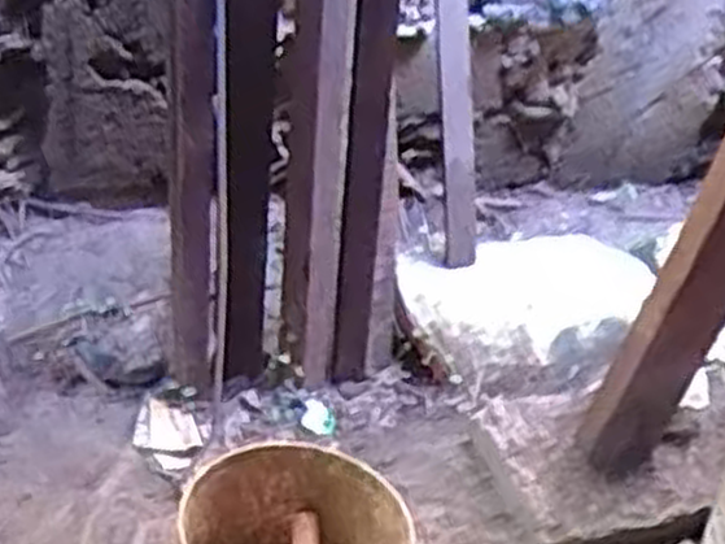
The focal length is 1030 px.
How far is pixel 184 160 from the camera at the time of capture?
1.467m

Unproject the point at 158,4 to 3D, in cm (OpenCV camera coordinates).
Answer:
(-34.2, -44.9, 170.8)

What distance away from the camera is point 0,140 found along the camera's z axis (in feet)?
6.125

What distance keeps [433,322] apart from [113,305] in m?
0.575

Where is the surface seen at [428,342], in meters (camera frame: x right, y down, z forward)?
(0.105, 0.114, 1.697)

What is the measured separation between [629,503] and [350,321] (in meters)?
0.572

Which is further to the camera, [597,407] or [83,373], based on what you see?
[83,373]

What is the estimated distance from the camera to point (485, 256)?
1854 mm

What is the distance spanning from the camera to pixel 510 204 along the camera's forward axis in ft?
7.409

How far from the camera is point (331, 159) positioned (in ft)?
4.819

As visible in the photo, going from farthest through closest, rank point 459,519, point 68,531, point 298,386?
point 298,386 > point 459,519 > point 68,531

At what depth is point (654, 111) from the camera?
2187 millimetres

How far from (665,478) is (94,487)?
778 mm

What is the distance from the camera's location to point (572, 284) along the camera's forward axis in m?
1.766

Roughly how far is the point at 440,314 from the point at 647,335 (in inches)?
20.63

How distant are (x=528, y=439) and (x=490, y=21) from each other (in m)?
0.829

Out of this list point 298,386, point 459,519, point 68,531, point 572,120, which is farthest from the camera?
point 572,120

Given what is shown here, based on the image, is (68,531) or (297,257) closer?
(68,531)

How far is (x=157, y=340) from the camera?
178.0 cm

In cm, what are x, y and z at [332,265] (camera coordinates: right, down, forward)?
(-4.6, -1.0, 156.1)

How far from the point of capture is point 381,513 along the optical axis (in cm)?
89.6

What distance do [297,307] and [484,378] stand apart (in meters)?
0.329

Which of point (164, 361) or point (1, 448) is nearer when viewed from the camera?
point (1, 448)
